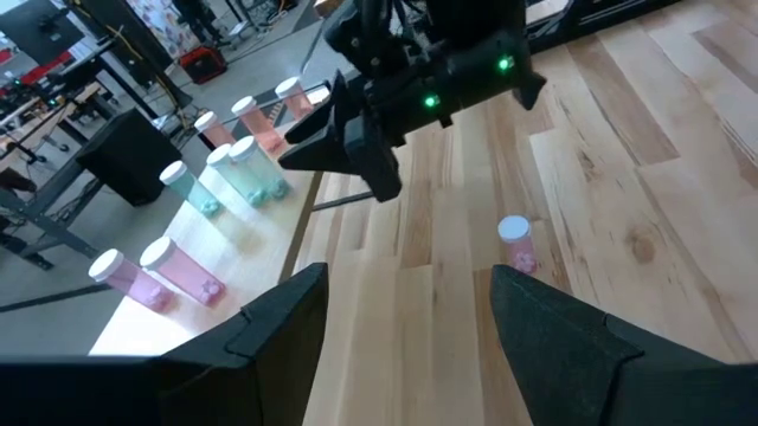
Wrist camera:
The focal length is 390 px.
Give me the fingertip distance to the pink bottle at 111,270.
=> about 11.5 inches
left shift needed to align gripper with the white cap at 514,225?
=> no
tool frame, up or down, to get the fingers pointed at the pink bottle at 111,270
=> down
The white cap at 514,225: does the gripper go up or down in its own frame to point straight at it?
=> down
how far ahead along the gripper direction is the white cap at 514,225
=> about 8.6 inches
